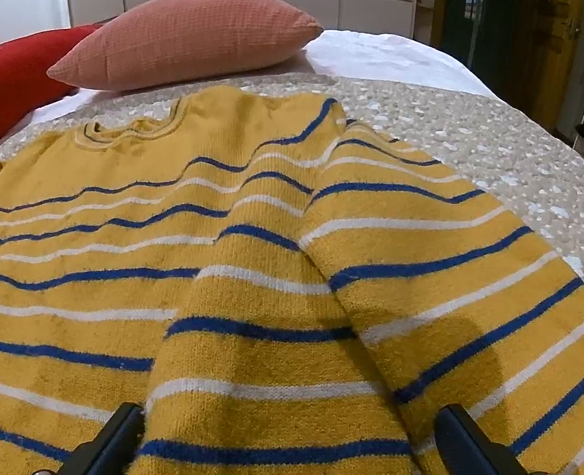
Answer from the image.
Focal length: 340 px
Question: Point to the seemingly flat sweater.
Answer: (243, 314)

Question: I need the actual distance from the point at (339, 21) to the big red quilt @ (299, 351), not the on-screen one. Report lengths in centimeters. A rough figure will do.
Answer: This photo doesn't show any big red quilt.

